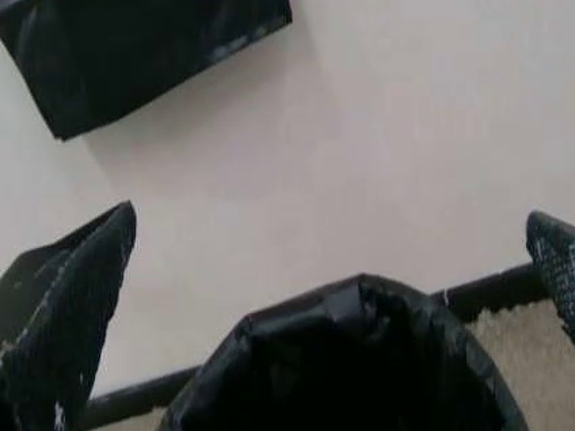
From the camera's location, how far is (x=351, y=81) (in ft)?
1.69

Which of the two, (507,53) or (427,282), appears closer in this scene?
(507,53)

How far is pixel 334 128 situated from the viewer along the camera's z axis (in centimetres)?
54.2

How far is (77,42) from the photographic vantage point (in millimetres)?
449

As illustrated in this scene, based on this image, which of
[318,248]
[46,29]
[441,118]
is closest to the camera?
[46,29]

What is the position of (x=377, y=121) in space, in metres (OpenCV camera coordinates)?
(0.108, -0.087, 0.536)

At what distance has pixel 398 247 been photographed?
0.62m

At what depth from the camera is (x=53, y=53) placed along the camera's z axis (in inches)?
17.96

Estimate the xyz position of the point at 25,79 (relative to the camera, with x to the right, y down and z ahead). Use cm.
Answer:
(-29.7, -11.6, 48.3)

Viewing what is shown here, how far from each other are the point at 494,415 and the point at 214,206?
0.41 m

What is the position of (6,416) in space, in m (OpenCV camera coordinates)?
(-0.044, 0.024, 0.068)

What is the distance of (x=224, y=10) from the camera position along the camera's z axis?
444 mm

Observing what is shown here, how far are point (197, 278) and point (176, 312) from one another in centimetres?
6.9

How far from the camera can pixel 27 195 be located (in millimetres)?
606

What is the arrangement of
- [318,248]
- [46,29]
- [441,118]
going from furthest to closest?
[318,248] → [441,118] → [46,29]

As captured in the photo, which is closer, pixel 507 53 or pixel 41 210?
pixel 507 53

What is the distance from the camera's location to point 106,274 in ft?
0.32

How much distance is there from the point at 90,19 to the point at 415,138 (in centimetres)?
38.2

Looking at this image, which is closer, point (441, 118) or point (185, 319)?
point (441, 118)

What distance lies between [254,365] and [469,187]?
36.3 centimetres

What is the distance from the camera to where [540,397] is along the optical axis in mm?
561

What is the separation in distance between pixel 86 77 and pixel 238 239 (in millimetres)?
256

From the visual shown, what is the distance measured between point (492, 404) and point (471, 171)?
0.33 m
